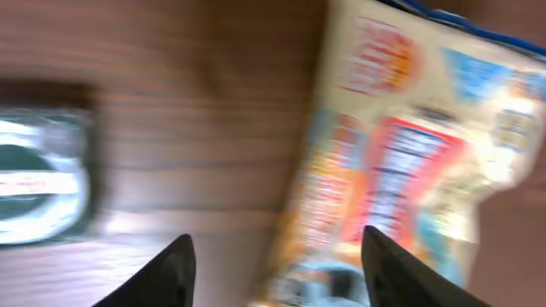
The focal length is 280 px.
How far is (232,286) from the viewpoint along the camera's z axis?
201mm

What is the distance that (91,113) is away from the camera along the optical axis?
145 millimetres

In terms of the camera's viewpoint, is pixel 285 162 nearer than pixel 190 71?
No

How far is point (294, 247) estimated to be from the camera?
0.598 ft

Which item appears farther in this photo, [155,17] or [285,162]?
[285,162]

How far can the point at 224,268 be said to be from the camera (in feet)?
0.640

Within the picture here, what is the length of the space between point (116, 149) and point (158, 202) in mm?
39

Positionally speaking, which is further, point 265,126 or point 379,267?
point 265,126

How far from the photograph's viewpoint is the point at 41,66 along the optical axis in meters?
0.133

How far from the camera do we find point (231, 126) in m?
0.171

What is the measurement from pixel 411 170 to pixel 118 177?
16.9cm

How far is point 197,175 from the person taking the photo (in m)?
0.172

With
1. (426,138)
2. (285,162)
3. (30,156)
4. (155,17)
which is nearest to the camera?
(30,156)

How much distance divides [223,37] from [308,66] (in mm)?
55

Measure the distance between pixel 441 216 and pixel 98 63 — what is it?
0.715 ft

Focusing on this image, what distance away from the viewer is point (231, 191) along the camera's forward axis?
182 mm

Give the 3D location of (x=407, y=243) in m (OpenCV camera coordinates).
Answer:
(0.086, 0.058, 0.180)

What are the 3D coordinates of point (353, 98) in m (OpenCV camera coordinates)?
(0.046, -0.031, 0.160)

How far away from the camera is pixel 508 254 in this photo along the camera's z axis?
0.307 m

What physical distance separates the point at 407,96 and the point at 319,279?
125mm

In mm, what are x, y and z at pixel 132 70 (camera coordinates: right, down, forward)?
(-73, -44, 146)

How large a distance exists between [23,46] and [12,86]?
0.064 ft

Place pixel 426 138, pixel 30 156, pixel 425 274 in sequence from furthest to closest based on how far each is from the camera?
pixel 426 138, pixel 30 156, pixel 425 274
